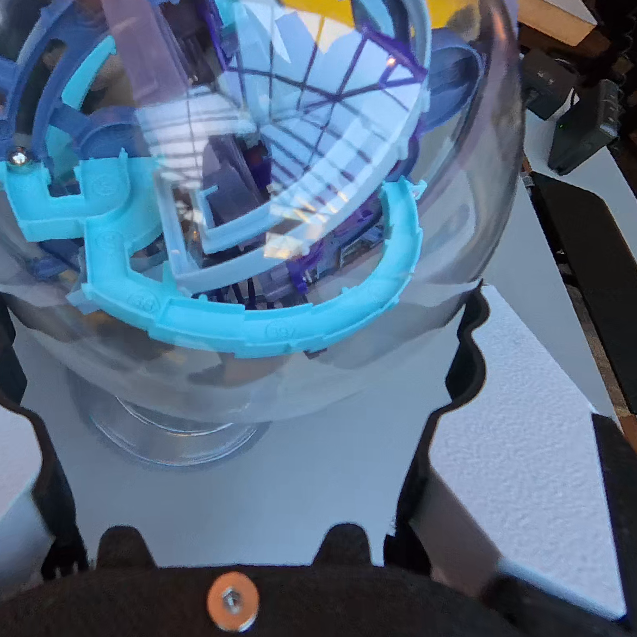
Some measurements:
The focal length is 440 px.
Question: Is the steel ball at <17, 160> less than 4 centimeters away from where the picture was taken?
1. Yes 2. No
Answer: 2

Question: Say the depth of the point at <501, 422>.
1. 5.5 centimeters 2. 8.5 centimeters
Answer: 2

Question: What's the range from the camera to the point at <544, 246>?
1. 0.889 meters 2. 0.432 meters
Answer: 2

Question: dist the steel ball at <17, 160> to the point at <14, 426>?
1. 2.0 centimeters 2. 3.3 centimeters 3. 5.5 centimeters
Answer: 3

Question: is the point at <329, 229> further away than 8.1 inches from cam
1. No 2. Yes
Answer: 1

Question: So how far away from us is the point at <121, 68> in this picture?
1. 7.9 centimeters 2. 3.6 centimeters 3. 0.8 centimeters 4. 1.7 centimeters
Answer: 1

